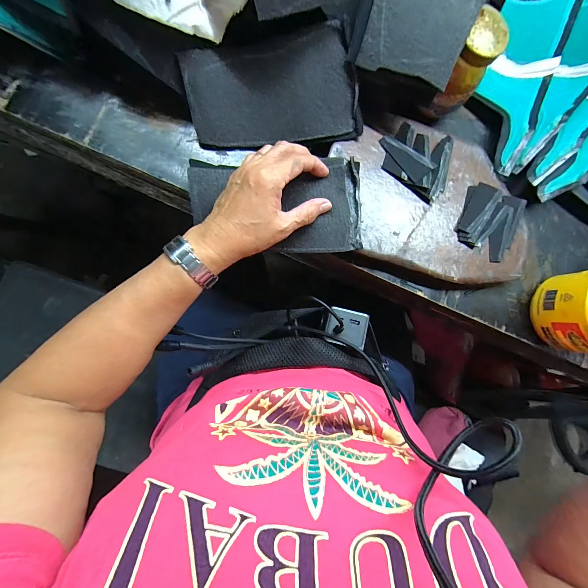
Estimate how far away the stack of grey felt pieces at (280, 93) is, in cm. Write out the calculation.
Edge pixels: (190, 111), (354, 77)
Real size ≈ 17.6 cm
Apparent size = √((354 - 190)² + (111 - 77)²) = 167 px
Focal length ≈ 280 px
Distance from the camera = focal length × real size / apparent size = 280 × 17.6 / 167 = 29.5 cm
